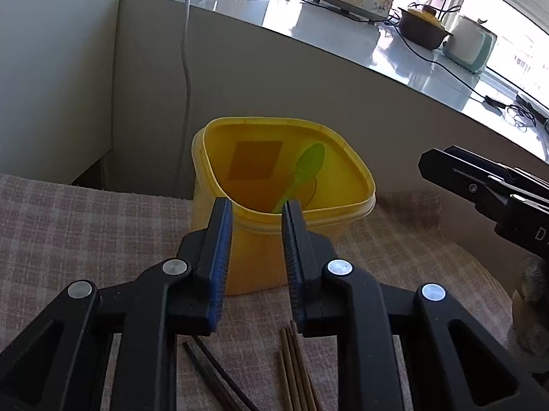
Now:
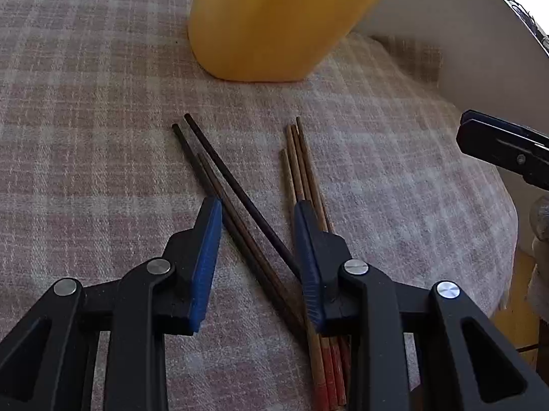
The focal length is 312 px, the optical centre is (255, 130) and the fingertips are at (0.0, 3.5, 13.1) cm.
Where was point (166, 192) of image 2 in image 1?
[181, 394]
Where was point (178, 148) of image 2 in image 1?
[188, 361]
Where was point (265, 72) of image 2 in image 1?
[261, 282]
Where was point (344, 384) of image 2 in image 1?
out of view
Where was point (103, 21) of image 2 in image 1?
[114, 242]
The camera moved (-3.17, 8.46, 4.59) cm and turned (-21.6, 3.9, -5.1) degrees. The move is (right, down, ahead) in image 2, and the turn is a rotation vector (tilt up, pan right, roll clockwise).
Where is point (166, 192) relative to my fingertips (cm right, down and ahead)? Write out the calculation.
Same point in image 1: (181, 394)
Lens distortion: too large to triangulate
Estimated depth: about 18.3 cm
Right of the camera: about -5.4 cm
Down from the camera: about 3.8 cm
Offset = (right, down, depth) - fingertips = (-5.4, 3.8, 18.3) - (0.0, 3.5, 13.1) = (-5.4, 0.3, 5.2) cm
Between the fingers? no
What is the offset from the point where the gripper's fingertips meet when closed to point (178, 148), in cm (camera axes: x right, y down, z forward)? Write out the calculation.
Same point in image 1: (188, 361)
Lens distortion: too large to triangulate
Estimated depth: about 20.2 cm
Right of the camera = (x - centre x) * depth / focal length = (178 - 255) * 20.2 / 312 = -5.0 cm
Down from the camera = (y - centre y) * depth / focal length = (148 - 130) * 20.2 / 312 = 1.2 cm
Offset = (right, down, depth) - fingertips = (-5.0, 1.2, 20.2) - (0.0, 3.5, 13.1) = (-5.0, -2.3, 7.1) cm
Between the fingers? no
